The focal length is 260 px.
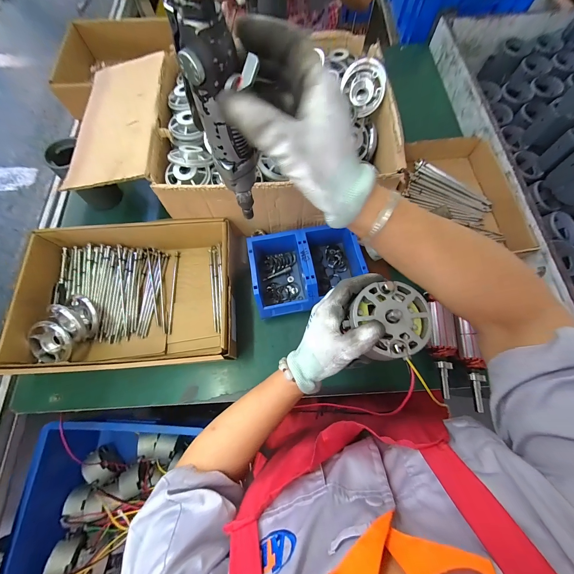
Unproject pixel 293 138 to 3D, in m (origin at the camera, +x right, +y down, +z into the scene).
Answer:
(0.004, -0.103, 0.181)

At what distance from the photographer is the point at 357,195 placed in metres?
0.205

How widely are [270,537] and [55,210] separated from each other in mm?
788

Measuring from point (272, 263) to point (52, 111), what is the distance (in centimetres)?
82.6

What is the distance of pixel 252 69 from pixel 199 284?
43.1 cm

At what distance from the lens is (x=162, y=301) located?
524 millimetres

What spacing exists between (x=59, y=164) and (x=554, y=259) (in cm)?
97.9

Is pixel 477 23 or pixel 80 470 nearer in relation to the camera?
pixel 80 470

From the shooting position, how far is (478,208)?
0.584m

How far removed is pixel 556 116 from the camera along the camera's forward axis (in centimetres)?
57.9

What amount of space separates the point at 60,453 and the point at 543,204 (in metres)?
1.212

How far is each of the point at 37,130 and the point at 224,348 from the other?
0.855m

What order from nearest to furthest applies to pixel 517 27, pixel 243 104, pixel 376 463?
pixel 243 104
pixel 376 463
pixel 517 27

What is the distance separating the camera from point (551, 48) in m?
0.784

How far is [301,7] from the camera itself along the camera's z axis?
77.7cm

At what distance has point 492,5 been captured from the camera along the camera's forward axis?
2.437ft

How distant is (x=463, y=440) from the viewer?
236mm

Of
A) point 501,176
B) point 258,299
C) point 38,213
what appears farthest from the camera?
point 38,213

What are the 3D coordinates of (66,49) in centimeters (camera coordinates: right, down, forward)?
(-58.5, -63.0, 69.0)

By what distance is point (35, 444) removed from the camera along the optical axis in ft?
1.727

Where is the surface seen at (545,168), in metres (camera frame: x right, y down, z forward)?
(0.607, -0.277, 0.610)

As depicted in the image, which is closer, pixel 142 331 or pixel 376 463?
pixel 376 463
